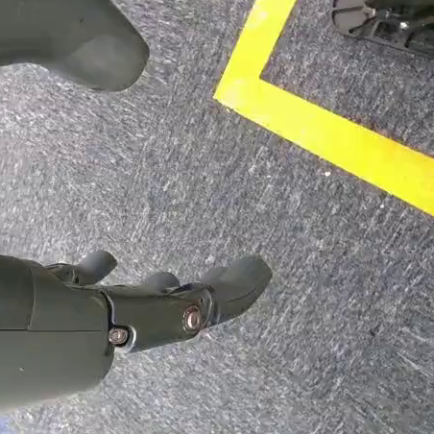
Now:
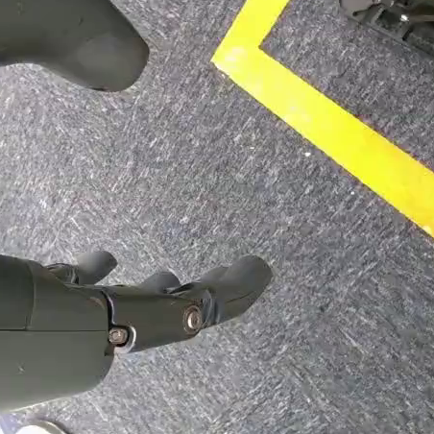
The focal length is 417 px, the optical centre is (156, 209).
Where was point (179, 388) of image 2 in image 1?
out of view
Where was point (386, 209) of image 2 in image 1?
[421, 218]
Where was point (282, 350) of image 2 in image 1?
[337, 385]
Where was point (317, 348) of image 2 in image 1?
[375, 376]
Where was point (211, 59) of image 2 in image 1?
[213, 95]
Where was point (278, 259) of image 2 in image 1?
[316, 286]
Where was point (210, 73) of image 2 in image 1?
[215, 109]
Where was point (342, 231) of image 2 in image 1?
[378, 247]
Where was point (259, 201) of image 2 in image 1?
[285, 229]
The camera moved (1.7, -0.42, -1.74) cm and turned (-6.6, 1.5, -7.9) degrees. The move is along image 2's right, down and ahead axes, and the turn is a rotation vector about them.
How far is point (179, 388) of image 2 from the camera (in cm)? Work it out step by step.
In image 1: out of view, so can't triangulate
Depth ≈ 81.1 cm
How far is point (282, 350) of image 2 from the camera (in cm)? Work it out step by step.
In image 1: (337, 385)
Lens distortion: small
Without the rotation = (337, 385) rotated by (6.6, -1.5, 7.9) degrees = (296, 350)
Disparity in x = 296 - 282 = 14 px
Pixels from centre = 296 - 156 = 140 px
Depth = (focal length · move right - pixels from centre · move ahead) / disparity = (417 · 1.7 - 140 · (-1.74)) / 14 = (708.9 - (-243.6)) / 14 = 952.5 / 14 = 68.0 cm
